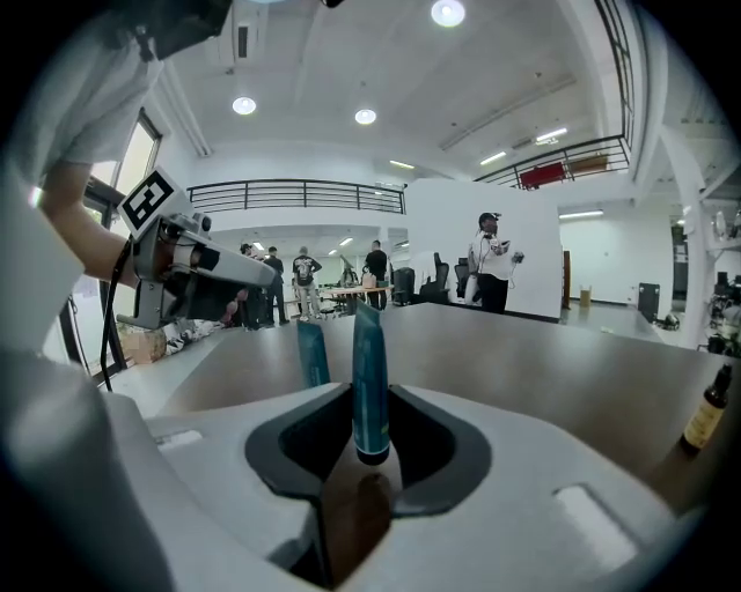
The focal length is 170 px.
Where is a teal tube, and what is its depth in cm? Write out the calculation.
Position in the image: (368, 359)
Edge pixels: (352, 383), (387, 382)
Apparent size = √((387 - 352)² + (383 - 382)²) = 35 px
True size ≈ 2.0 cm
Depth = focal length · true size / apparent size = 170 · 2.0 / 35 = 9.7 cm
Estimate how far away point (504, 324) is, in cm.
39.7
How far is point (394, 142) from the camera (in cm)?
469.8
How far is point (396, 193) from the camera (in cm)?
543.3
